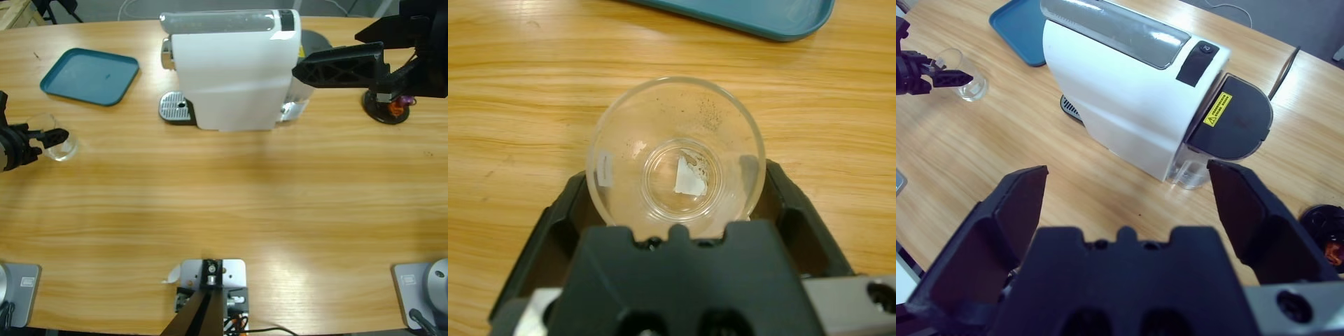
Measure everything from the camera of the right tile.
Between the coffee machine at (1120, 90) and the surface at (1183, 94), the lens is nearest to the surface at (1183, 94).
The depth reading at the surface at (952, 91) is 19 in.
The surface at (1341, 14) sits 57 in from the camera.
